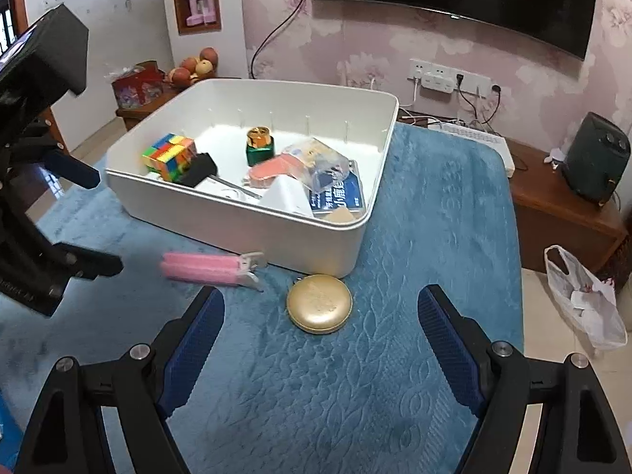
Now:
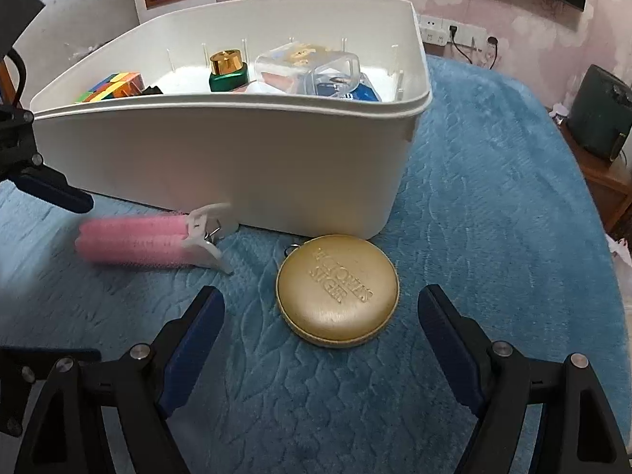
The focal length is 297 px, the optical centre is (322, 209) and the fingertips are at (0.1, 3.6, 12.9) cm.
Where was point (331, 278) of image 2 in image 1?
[316, 297]
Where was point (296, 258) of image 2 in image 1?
[299, 285]
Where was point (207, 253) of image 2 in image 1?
[250, 279]
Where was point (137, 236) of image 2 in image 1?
[206, 266]
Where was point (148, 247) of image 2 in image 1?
[213, 273]
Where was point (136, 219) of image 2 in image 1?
[205, 256]
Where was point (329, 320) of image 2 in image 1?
[313, 319]
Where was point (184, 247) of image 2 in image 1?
[237, 275]
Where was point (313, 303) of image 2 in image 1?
[305, 309]
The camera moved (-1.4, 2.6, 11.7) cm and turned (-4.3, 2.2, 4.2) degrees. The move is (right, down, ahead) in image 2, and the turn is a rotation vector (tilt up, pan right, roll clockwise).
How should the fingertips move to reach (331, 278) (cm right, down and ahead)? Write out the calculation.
In image 1: (316, 297)
Lens distortion: too large to triangulate
Estimated depth ≈ 12.0 cm
Right of the camera = (x - centre x) · depth / focal length = (331 - 322) · 12.0 / 297 = 0.4 cm
Down from the camera = (y - centre y) · depth / focal length = (278 - 209) · 12.0 / 297 = 2.8 cm
From the fingertips = (right, down, depth) - fingertips = (0.4, 2.8, 12.0) - (0.1, 3.6, 12.9) = (0.3, -0.8, -0.9) cm
Would the fingertips close on that exact spot? maybe
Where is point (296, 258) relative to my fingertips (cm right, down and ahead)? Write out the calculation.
In image 1: (299, 285)
Lens distortion: small
Without the rotation = (299, 285) rotated by (4.3, -2.2, -4.2) degrees = (293, 264)
Disparity in y = 264 - 258 = 6 px, too small to triangulate
Estimated depth ≈ 12.9 cm
Right of the camera = (x - centre x) · depth / focal length = (296 - 322) · 12.9 / 297 = -1.1 cm
Down from the camera = (y - centre y) · depth / focal length = (258 - 209) · 12.9 / 297 = 2.1 cm
From the fingertips = (right, down, depth) - fingertips = (-1.1, 2.1, 12.9) - (0.1, 3.6, 12.9) = (-1.2, -1.5, 0.0) cm
Would the fingertips close on that exact spot? maybe
